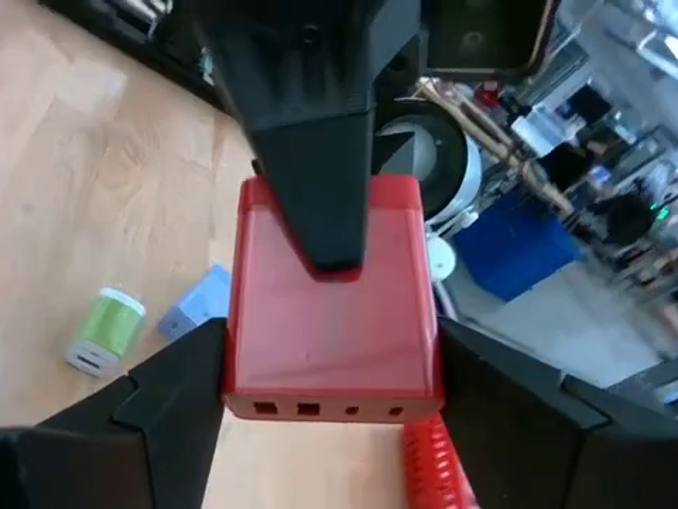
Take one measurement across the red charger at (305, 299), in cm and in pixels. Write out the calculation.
Actual size ≈ 4.1 cm
Edge pixels: (232, 299), (431, 299)
Size in the image = 431 − 232 = 199 px
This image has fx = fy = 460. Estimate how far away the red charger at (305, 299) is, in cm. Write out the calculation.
Distance from the camera = focal length × actual size ÷ size in the image = 460 × 4.1 ÷ 199 = 9.5 cm
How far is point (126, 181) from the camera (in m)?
0.33
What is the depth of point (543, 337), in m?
3.13
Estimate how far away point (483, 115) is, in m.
2.45
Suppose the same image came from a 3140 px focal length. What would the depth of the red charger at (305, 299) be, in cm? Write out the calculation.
Distance from the camera = focal length × actual size ÷ size in the image = 3140 × 4.1 ÷ 199 = 64.7 cm
